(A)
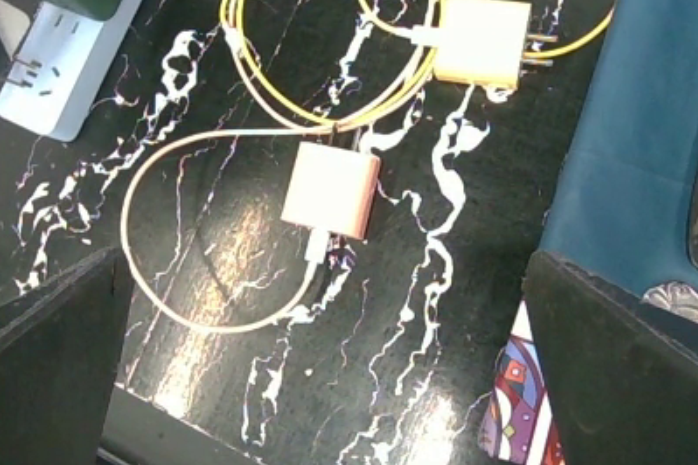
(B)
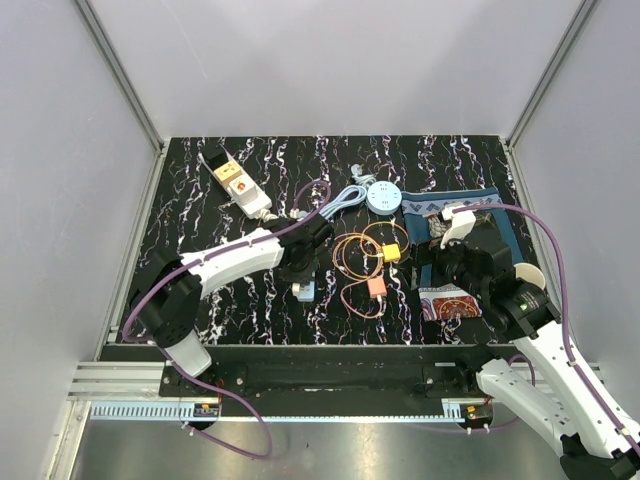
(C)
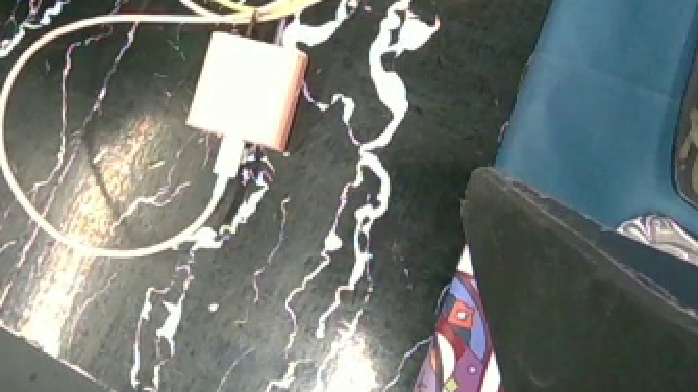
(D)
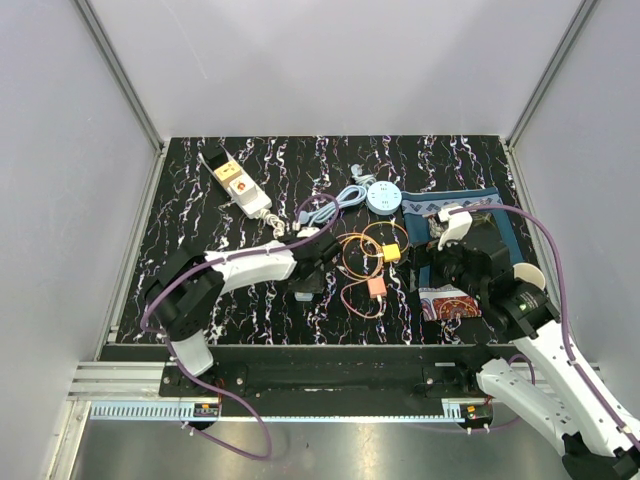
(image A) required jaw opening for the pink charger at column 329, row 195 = 0.043 m
